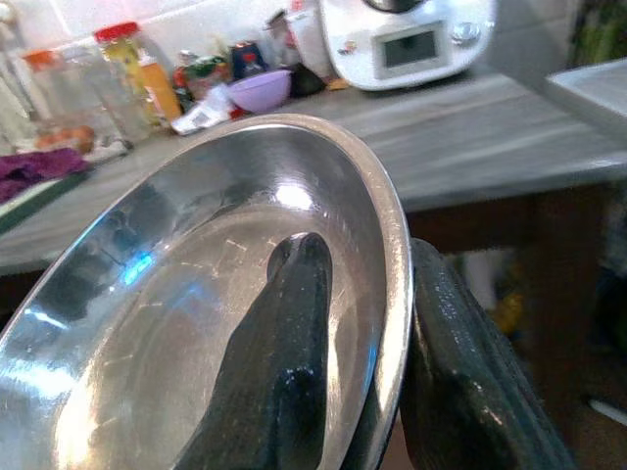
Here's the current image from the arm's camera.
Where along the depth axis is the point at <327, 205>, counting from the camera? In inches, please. 5.6 inches
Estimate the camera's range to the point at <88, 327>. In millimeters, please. 172 millimeters
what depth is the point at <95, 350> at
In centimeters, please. 17.0 centimeters
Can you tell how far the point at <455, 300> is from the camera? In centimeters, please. 7.0 centimeters
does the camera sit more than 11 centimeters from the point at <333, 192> yep
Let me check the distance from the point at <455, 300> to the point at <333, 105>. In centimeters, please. 71.3 centimeters
